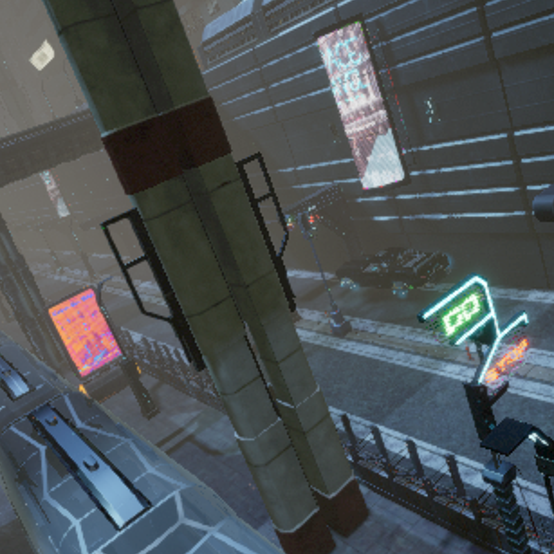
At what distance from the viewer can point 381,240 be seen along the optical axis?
87.4 feet

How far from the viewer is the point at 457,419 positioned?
1606 centimetres

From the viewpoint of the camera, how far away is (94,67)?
31.4 feet

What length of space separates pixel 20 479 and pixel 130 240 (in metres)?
39.3

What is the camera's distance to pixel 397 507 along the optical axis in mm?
13838

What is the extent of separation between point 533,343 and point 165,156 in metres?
13.4

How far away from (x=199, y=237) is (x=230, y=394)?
3.23 meters

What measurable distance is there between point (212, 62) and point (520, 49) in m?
17.8

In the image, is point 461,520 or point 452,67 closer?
point 461,520

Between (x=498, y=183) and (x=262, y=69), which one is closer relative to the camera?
(x=498, y=183)

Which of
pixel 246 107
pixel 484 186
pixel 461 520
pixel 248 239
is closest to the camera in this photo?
pixel 248 239

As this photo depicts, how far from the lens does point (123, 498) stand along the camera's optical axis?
8837 mm

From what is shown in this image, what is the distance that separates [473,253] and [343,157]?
24.3 ft

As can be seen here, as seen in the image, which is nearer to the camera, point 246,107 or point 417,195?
point 417,195

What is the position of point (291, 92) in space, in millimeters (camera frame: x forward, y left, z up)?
(26370, -665, 8455)

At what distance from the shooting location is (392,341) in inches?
842

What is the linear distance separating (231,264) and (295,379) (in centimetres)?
291

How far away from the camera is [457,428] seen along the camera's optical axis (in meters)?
15.7

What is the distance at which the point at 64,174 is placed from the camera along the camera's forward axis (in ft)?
197

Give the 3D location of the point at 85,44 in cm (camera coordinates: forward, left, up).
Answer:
(947, 316, 385)

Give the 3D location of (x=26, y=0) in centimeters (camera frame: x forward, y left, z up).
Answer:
(7900, 3466, 3820)

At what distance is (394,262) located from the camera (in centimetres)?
2550

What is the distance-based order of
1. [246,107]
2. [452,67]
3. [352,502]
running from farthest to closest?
[246,107] → [452,67] → [352,502]
